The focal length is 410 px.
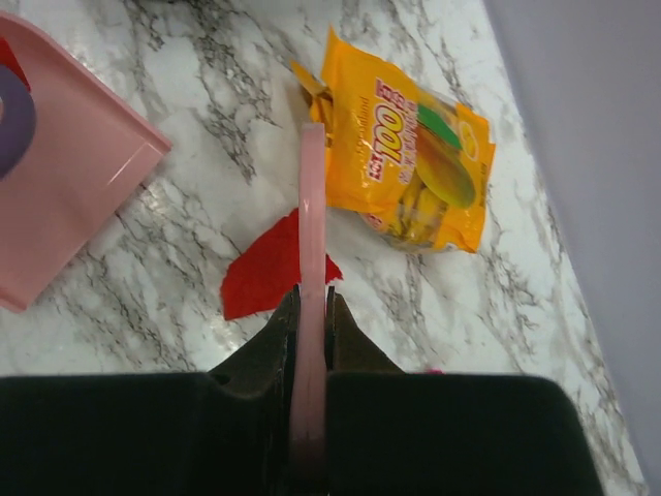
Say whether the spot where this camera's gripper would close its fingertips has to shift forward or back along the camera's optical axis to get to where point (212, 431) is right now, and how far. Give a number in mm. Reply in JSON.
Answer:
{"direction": "back", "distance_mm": 109}

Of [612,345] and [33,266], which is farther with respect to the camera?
[612,345]

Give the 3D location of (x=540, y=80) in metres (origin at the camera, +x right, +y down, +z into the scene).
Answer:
(0.225, -0.184, 0.435)

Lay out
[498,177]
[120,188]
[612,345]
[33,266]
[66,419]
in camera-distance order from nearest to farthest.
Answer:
1. [66,419]
2. [33,266]
3. [120,188]
4. [498,177]
5. [612,345]

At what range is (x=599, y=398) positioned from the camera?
1.644 ft

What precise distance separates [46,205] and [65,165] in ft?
0.096

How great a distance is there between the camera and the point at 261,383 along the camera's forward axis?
0.069 m

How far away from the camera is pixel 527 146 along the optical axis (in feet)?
1.537

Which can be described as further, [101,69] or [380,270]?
[380,270]

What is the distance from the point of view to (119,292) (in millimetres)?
293

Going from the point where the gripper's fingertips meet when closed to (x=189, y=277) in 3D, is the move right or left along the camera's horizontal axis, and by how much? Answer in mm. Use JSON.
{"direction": "left", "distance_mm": 105}

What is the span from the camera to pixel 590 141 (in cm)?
41.7

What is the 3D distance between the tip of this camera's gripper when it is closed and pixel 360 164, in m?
0.166

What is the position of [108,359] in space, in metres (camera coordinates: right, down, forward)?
(-0.161, 0.078, 0.288)

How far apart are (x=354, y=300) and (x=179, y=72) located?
9.36 inches

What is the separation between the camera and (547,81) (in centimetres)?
42.9

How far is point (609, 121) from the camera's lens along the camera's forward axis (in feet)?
1.287

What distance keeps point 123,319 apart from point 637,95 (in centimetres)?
47.5

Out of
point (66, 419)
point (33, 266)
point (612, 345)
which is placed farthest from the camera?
point (612, 345)

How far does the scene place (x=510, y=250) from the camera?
1.476 ft

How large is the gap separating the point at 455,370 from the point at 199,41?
1.254 feet

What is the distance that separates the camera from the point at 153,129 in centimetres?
29.1

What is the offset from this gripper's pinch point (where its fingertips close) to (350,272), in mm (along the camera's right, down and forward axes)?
(22, 0, 220)

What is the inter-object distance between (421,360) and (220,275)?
21.0cm

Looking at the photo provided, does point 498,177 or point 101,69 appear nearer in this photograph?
point 101,69

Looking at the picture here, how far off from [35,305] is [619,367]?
61.2cm

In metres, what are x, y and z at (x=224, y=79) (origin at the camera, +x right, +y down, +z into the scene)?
(-0.089, -0.140, 0.330)
